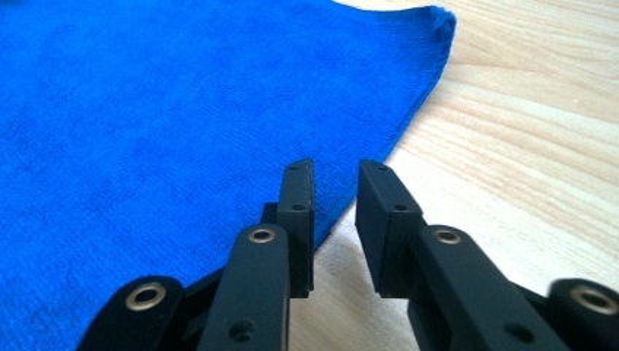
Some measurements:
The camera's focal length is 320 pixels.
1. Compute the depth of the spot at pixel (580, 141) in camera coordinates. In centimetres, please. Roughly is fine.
14 centimetres.
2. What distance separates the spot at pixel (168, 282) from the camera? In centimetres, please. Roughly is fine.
6 centimetres.
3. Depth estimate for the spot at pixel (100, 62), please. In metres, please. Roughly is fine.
0.19 metres.
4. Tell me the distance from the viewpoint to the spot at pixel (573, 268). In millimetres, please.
113 millimetres.
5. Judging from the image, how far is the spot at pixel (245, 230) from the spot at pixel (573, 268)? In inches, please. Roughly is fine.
5 inches.
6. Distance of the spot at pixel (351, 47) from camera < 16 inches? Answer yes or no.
Yes.
